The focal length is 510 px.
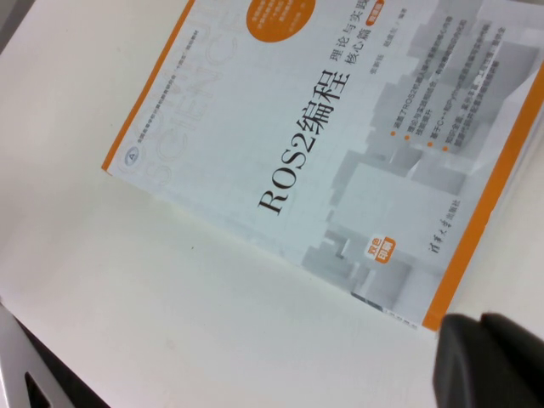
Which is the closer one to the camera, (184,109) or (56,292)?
(184,109)

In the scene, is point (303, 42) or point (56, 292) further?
point (56, 292)

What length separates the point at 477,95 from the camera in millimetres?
277

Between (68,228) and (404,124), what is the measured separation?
289 mm

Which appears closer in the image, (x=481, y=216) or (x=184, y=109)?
(x=481, y=216)

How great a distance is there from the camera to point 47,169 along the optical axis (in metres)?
0.463

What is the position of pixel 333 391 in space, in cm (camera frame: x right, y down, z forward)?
(3.9, 10.4, 30.5)

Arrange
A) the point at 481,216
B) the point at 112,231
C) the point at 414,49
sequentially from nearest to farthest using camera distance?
1. the point at 481,216
2. the point at 414,49
3. the point at 112,231

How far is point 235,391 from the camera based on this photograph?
0.328 meters

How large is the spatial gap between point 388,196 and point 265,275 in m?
0.107

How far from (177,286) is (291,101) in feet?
0.508

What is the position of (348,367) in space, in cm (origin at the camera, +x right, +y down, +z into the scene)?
(4.8, 9.0, 30.6)

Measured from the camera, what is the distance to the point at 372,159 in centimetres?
29.0

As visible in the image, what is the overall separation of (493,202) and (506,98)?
0.058 metres

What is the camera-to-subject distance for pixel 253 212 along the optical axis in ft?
1.022

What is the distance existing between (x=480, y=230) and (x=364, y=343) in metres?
0.098

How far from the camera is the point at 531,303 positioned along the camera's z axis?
28.1cm

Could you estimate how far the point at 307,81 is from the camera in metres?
0.322

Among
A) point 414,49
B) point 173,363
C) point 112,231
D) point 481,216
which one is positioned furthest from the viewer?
point 112,231

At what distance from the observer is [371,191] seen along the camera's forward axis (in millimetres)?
285

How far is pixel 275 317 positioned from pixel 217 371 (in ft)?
0.174

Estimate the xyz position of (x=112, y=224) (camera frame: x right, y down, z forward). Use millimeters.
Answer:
(-125, 6, 412)

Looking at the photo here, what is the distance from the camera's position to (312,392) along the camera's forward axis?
30.9 centimetres
